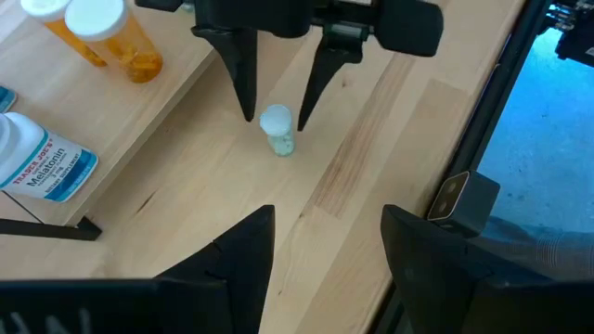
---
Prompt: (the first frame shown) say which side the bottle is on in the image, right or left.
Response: Left.

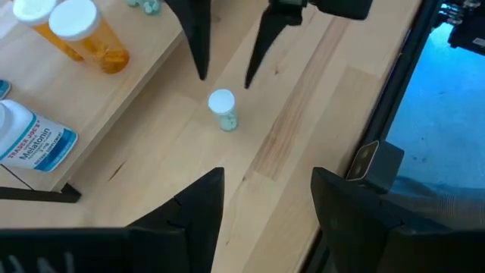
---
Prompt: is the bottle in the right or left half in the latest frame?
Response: Left.

